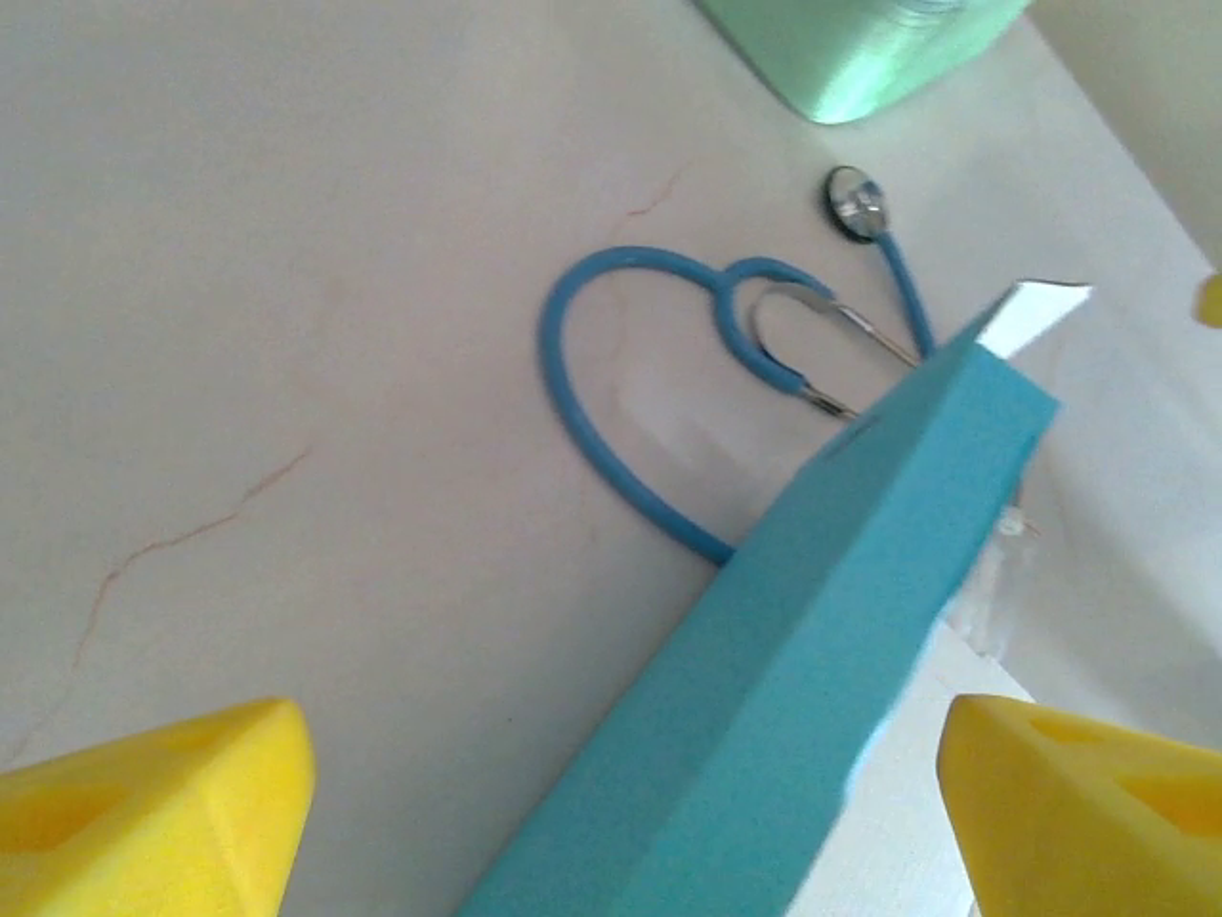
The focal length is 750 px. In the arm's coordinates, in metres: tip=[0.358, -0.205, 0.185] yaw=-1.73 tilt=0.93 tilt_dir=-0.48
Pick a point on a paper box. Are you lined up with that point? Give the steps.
Paper box: pixel (821, 633)
Spot straight below the gripper: (420, 769)
Error right in the image ≈ 0.060 m
Error up in the image ≈ 0.024 m
Image right, in the arm's axes = (cos(yaw), sin(yaw)) = (cos(-1.73), sin(-1.73)) = (-0.159, -0.987)
Image up, in the arm's axes = (-sin(yaw), cos(yaw)) = (0.987, -0.159)
Move = error right × image right + error up × image up = 0.060 × (-0.159, -0.987) + 0.024 × (0.987, -0.159) = (0.014, -0.063) m
New position = tip + move = (0.358, -0.205) + (0.014, -0.063) = (0.372, -0.268) m
Distance to move = √(0.014² + (-0.063)²) = 0.065 m
Lined up (within 0.02 m)? 0.065 ≥ 0.02, so no
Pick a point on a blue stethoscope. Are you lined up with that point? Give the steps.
Blue stethoscope: pixel (550, 362)
Spot straight below the gripper: (420, 769)
Error right in the image ≈ 0.036 m
Error up in the image ≈ 0.153 m
Image right, in the arm's axes = (cos(yaw), sin(yaw)) = (cos(-1.73), sin(-1.73)) = (-0.159, -0.987)
Image up, in the arm's axes = (-sin(yaw), cos(yaw)) = (0.987, -0.159)
Move = error right × image right + error up × image up = 0.036 × (-0.159, -0.987) + 0.153 × (0.987, -0.159) = (0.145, -0.060) m
New position = tip + move = (0.358, -0.205) + (0.145, -0.060) = (0.503, -0.265) m
Distance to move = √(0.145² + (-0.060)²) = 0.157 m
Lined up (within 0.02 m)? 0.157 ≥ 0.02, so no
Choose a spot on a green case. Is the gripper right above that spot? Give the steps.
Green case: pixel (858, 46)
Spot straight below the gripper: (420, 769)
Error right in the image ≈ 0.181 m
Error up in the image ≈ 0.344 m
Image right, in the arm's axes = (cos(yaw), sin(yaw)) = (cos(-1.73), sin(-1.73)) = (-0.159, -0.987)
Image up, in the arm's axes = (-sin(yaw), cos(yaw)) = (0.987, -0.159)
Move = error right × image right + error up × image up = 0.181 × (-0.159, -0.987) + 0.344 × (0.987, -0.159) = (0.311, -0.233) m
New position = tip + move = (0.358, -0.205) + (0.311, -0.233) = (0.669, -0.438) m
Distance to move = √(0.311² + (-0.233)²) = 0.389 m
Lined up (within 0.02 m)? 0.389 ≥ 0.02, so no
